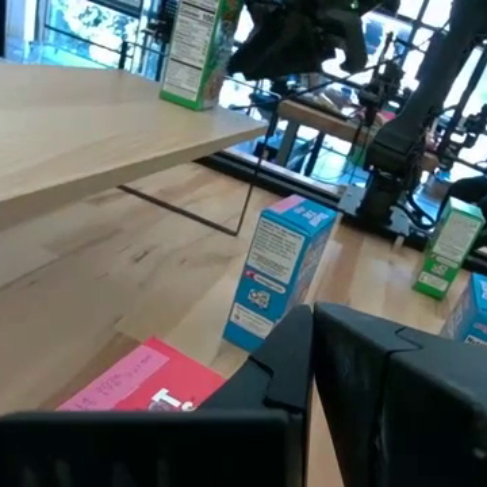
In its own camera frame, must the tool tip rise or drop to point straight at the green cereal box at x=215, y=31?
Up.

What's the depth to the green cereal box at x=215, y=31?
41.2 cm.

Which way to the green cereal box at x=215, y=31 from the tool tip, left or right?
Left.

